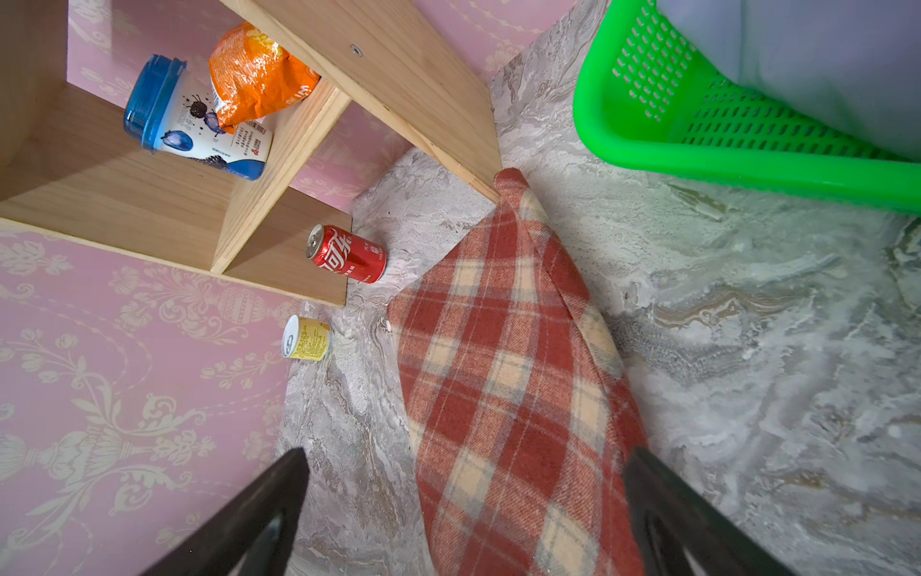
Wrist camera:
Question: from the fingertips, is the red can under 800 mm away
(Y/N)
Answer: Y

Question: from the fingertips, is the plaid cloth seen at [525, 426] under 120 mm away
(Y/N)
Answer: N

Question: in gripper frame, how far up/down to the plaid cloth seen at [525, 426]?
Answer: down by 148 mm

